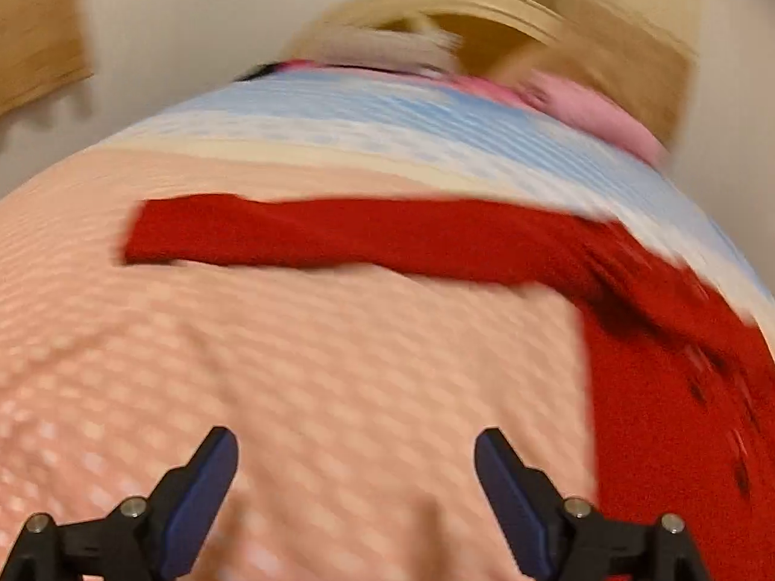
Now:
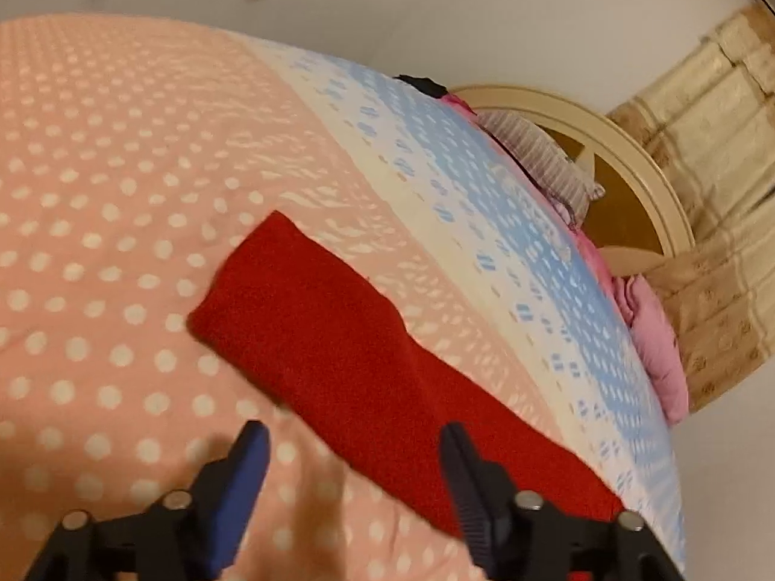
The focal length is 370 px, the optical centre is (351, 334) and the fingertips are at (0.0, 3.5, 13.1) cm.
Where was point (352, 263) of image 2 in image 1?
[198, 192]
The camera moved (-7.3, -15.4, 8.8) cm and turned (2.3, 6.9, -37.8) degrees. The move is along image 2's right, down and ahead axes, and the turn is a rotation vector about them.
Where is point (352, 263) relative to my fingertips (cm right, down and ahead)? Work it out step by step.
In image 1: (198, 192)
Lens distortion: too large to triangulate
Depth by eye ~ 23.2 cm
Right of the camera ~ 0.0 cm
Down from the camera ~ -4.6 cm
Offset = (right, down, depth) - fingertips = (0.0, -4.6, 23.2) - (0.0, 3.5, 13.1) = (0.0, -8.1, 10.1) cm
Between the fingers? no
